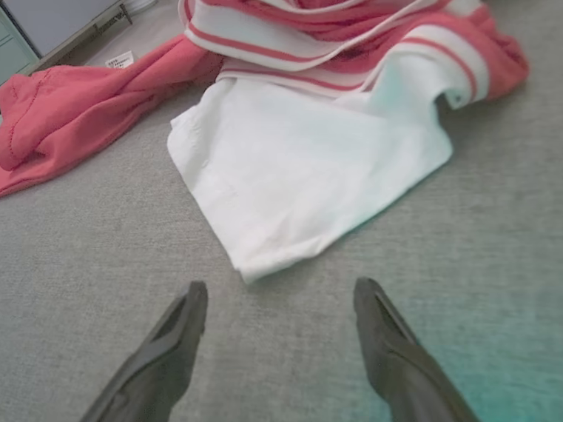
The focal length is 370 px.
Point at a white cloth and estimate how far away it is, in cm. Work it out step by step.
Location: (295, 159)
Endpoints: (200, 206), (441, 68)
Apparent size = √((441 - 200)² + (206 - 68)²) = 278 px
True size ≈ 10.3 cm
Depth = focal length · true size / apparent size = 370 · 10.3 / 278 = 13.7 cm
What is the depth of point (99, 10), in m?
2.312
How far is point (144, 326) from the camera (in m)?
0.137
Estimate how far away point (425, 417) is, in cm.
6.5
